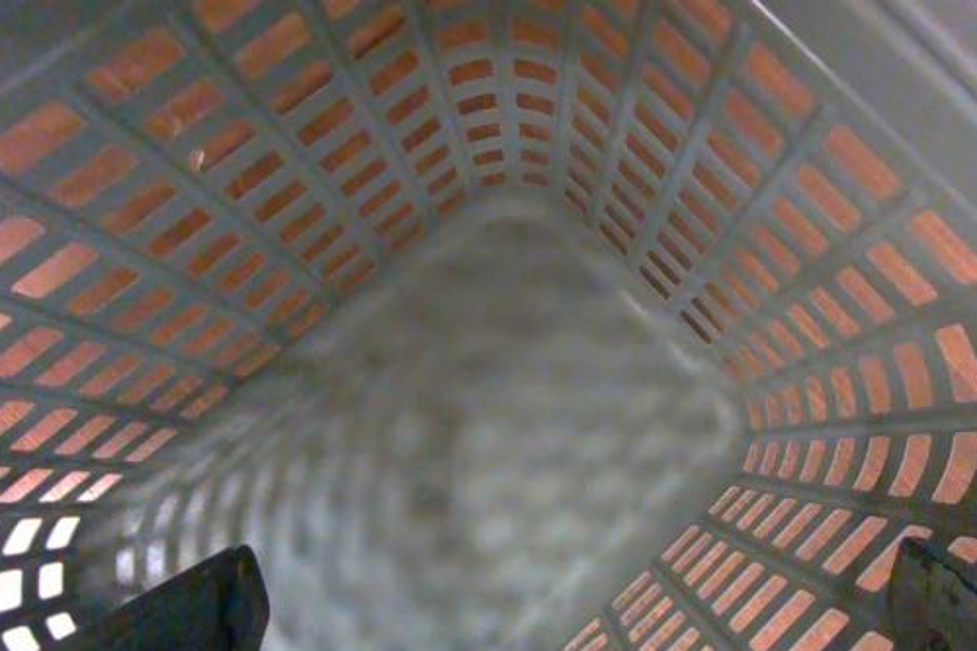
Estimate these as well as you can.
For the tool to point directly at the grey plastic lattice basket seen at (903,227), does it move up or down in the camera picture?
up

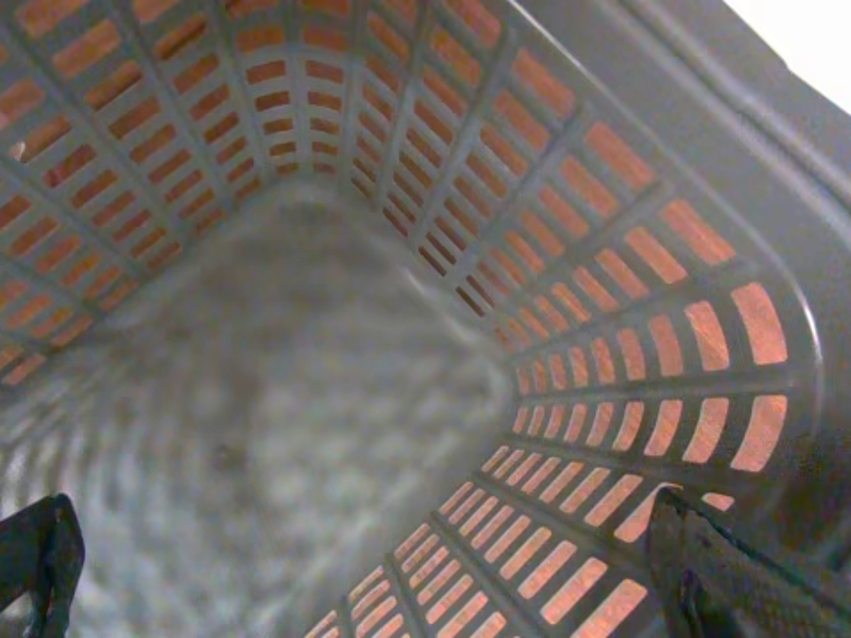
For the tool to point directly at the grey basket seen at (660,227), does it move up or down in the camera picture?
up

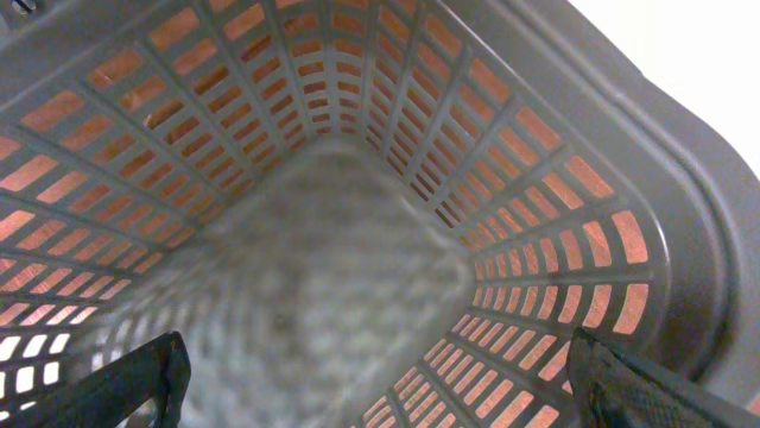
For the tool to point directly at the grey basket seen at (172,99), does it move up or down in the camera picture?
up

